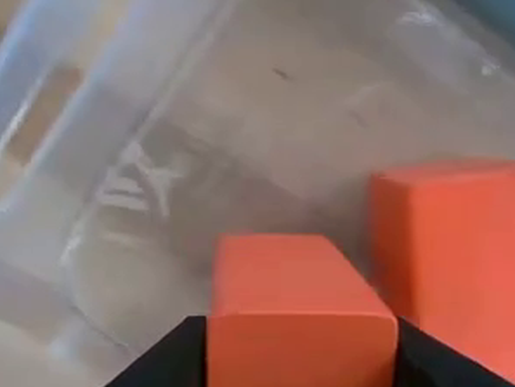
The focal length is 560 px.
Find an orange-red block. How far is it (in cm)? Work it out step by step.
Location: (304, 328)
Edge pixels: (207, 359), (394, 359)
Span in the image = 394 − 207 = 187 px
Physical span ≈ 2.9 cm
Distance from the camera = focal length × physical span / span in the image = 560 × 2.9 / 187 = 8.7 cm
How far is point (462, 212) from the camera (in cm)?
12.1
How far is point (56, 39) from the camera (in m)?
0.14
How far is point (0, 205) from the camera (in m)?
0.16
